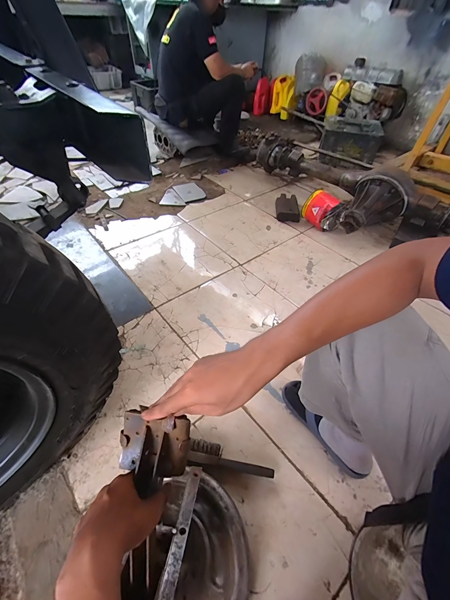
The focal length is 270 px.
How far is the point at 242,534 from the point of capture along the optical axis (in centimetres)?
51.7

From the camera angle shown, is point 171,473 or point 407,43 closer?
point 171,473

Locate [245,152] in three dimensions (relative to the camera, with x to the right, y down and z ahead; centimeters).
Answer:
(13.9, -100.6, 185.4)

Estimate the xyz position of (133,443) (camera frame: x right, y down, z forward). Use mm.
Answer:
(-125, 195, 371)

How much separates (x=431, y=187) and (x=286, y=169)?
0.802m

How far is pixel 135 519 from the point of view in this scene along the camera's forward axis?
284 mm

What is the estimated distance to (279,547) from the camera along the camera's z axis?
1.732 feet

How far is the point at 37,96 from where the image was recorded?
0.485 metres

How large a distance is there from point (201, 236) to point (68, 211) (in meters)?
0.718

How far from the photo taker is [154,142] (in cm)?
196.8

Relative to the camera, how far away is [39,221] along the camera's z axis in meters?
0.625

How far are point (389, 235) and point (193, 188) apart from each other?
1098 millimetres

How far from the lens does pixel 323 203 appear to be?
129.4cm

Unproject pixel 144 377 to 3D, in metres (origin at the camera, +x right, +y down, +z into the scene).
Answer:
(-0.233, 0.226, 0.789)

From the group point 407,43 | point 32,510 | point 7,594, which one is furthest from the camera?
point 407,43

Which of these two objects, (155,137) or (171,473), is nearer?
(171,473)

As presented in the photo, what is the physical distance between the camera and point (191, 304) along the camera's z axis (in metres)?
0.990

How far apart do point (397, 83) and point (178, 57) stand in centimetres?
148.7

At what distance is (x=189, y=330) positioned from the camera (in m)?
0.908

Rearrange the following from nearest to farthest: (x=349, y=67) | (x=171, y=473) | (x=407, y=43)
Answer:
(x=171, y=473) → (x=407, y=43) → (x=349, y=67)

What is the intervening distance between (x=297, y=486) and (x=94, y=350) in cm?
52.6

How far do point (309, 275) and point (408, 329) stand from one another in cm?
79.4

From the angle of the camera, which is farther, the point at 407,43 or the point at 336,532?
the point at 407,43
